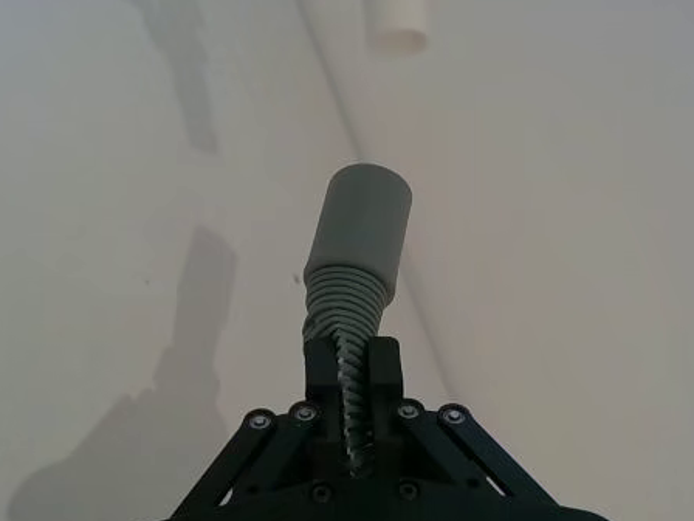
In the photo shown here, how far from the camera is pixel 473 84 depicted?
537 millimetres

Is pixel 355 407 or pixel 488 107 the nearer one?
pixel 355 407

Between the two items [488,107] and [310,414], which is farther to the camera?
[488,107]

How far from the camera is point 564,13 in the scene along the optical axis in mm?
494

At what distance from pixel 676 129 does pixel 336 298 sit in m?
0.380

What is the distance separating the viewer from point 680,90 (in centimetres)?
44.6

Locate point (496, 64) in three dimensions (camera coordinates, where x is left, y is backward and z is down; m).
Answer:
(-0.127, -0.526, -0.167)

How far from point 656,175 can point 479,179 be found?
137 mm

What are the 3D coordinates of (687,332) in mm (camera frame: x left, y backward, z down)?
(-239, -432, 51)

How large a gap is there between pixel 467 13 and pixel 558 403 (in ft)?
1.115

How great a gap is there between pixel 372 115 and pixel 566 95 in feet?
0.578

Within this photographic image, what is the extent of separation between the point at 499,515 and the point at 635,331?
0.385 metres

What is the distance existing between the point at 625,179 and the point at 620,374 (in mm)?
146

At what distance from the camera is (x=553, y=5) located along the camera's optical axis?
49.9 cm

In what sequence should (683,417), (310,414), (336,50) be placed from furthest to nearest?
(336,50) > (683,417) > (310,414)

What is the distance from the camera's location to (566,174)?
48.7 centimetres

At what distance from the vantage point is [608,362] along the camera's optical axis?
460 mm

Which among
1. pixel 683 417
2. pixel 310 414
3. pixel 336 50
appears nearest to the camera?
pixel 310 414

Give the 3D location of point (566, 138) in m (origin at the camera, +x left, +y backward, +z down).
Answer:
(-0.173, -0.489, -0.096)

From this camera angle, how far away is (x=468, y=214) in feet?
1.747

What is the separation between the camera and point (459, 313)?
0.531 meters

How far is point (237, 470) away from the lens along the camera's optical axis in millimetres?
136
